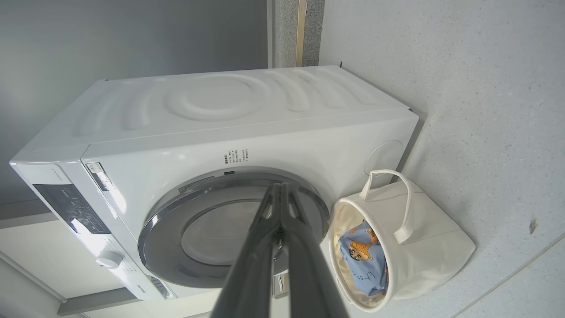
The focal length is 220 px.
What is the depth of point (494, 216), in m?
0.392
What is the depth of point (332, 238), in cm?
65.5
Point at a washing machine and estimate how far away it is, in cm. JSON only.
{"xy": [152, 164], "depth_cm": 40.4}
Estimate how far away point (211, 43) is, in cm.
94.0
